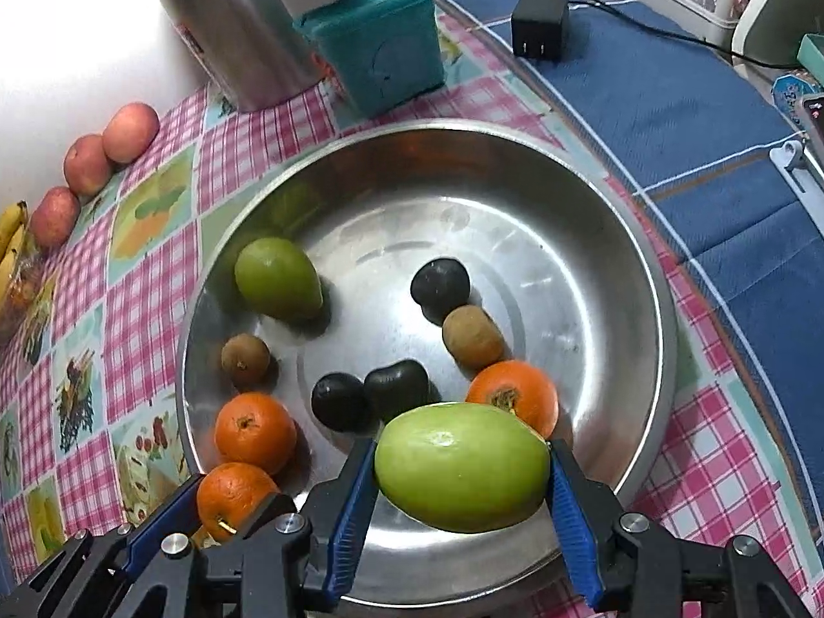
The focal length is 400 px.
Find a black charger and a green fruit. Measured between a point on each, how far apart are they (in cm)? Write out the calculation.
Black charger: at (539, 20), depth ≈ 20.4 cm
Green fruit: at (464, 466), depth ≈ 9.8 cm
Gap in the image plane ≈ 26.7 cm
Depth gap = 20.4 − 9.8 = 10.6 cm
Total distance = √(gap in the image plane² + depth gap²) = √(26.7² + 10.6²) = 28.7 cm
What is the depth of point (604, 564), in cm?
6.7
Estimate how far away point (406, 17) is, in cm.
17.6
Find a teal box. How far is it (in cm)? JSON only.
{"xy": [378, 35], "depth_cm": 18.0}
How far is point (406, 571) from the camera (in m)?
0.143
